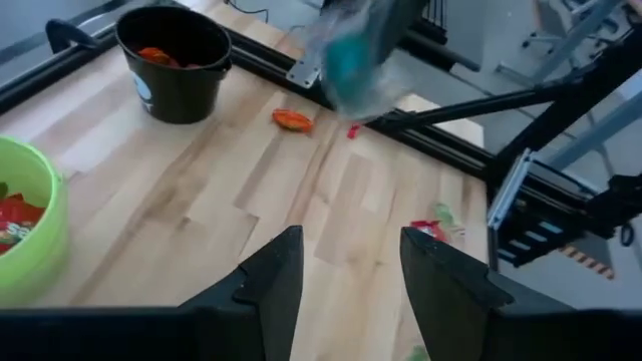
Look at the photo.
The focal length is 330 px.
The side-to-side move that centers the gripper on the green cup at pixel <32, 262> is 24.6 centimeters left.
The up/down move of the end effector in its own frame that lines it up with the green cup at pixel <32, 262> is 9.3 centimeters down.
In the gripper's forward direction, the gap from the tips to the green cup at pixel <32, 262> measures 12.5 centimeters.
